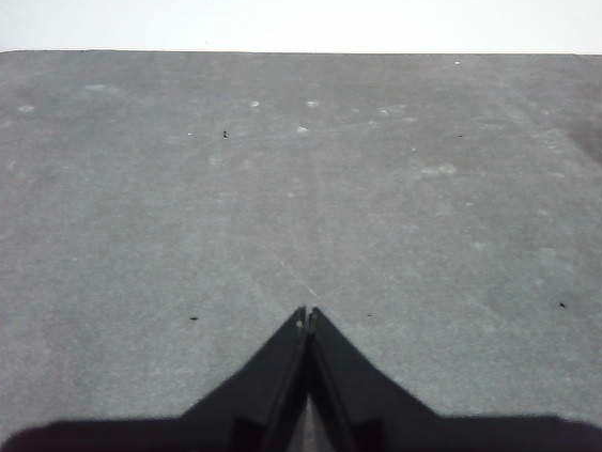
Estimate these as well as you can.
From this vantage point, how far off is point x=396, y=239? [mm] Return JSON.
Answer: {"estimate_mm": 340}
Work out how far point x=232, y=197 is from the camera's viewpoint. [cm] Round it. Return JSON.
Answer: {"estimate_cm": 38}
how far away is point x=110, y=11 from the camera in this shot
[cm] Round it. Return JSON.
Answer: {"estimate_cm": 67}
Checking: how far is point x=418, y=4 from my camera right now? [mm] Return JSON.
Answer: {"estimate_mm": 673}
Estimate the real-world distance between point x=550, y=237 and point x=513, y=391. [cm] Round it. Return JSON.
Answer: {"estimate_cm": 15}
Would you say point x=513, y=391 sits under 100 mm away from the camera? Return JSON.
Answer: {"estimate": false}
